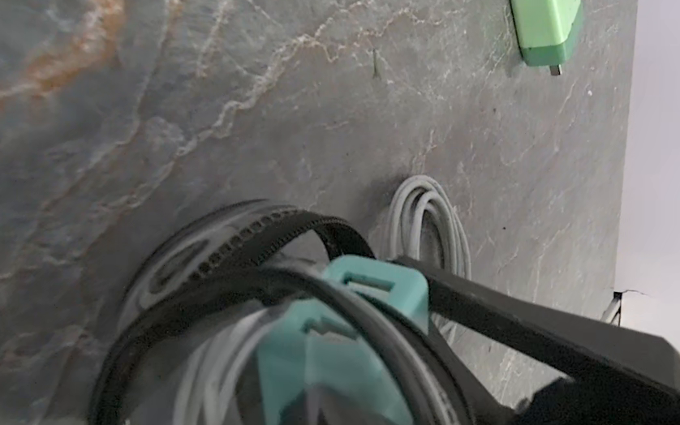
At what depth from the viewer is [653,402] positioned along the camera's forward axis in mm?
103

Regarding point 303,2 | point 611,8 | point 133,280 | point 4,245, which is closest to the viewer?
point 4,245

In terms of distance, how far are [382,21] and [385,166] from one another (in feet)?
0.16

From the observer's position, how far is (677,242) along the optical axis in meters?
0.62

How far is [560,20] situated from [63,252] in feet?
0.86

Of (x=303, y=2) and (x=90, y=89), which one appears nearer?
(x=90, y=89)

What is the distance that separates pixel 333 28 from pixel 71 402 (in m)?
0.13

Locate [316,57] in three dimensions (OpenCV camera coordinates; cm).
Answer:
(-0.6, -4.4, 18.1)

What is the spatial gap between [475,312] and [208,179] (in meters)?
0.08

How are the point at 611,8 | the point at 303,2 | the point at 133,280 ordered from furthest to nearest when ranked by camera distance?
the point at 611,8, the point at 303,2, the point at 133,280

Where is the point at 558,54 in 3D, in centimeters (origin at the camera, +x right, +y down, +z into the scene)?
(12.2, -8.1, 30.4)

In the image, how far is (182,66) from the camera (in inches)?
5.65

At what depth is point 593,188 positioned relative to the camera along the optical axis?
493mm

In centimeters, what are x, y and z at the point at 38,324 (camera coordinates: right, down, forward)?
(-6.1, 2.2, 11.8)

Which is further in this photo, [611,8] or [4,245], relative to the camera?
[611,8]

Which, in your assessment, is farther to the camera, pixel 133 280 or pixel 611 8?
pixel 611 8

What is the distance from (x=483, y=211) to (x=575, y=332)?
19.1 cm

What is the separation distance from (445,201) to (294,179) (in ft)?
0.29

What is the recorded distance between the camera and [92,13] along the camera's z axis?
126mm

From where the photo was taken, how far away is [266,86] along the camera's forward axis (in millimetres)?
165

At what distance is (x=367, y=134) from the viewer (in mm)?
204

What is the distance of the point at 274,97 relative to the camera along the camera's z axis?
168 mm

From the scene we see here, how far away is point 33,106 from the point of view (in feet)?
0.39
